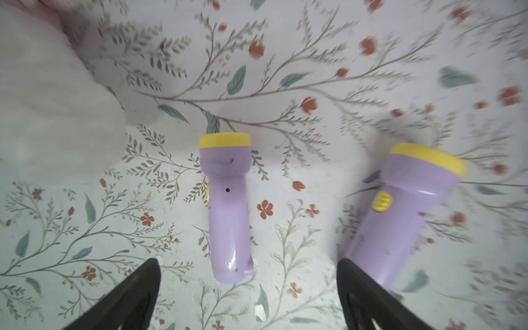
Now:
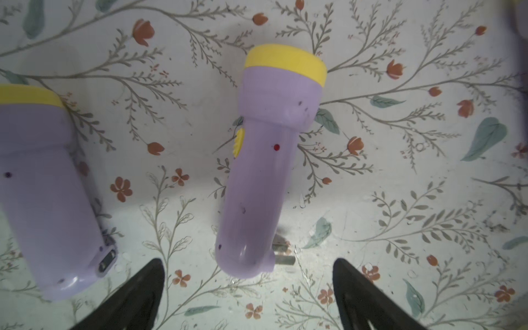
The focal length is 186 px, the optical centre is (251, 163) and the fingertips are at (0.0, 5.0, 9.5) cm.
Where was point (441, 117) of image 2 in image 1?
out of view
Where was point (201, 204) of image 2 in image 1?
[323, 235]
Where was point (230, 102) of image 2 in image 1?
[364, 166]
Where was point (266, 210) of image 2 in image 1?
[402, 257]
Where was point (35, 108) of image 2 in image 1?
[244, 149]
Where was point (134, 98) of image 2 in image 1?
[291, 147]
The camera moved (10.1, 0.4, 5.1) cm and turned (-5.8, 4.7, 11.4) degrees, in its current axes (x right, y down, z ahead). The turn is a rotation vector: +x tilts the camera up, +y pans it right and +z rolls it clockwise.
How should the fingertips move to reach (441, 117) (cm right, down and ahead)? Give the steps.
Same point in image 1: out of view, so can't triangulate
Estimated depth ≈ 12.4 cm
Right of the camera ≈ 12.8 cm
Down from the camera ≈ -2.9 cm
From the fingertips = (right, down, depth) - fingertips = (12.8, -2.9, 12.4) - (0.0, 5.0, 9.5) = (12.8, -7.9, 2.9) cm
Between the fingers? no
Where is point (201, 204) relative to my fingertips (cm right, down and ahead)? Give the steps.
Same point in image 1: (323, 235)
Lens distortion: small
Corrected for the turn = (323, 235) rotated by (5.8, -4.7, -11.4) degrees = (314, 199)
Shift in x = 314 - 201 = 113 px
Pixels from centre = 314 - 251 = 63 px
Depth = (focal length * move right - pixels from centre * move ahead) / shift = (186 * 10.1 - 63 * 5.1) / 113 = (1878.6 - 321.3) / 113 = 1557.3 / 113 = 13.8 cm
Right of the camera ≈ -3.8 cm
Down from the camera ≈ 2.9 cm
From the fingertips = (right, down, depth) - fingertips = (-3.8, 2.9, 13.8) - (0.0, 5.0, 9.5) = (-3.8, -2.1, 4.3) cm
Between the fingers? no
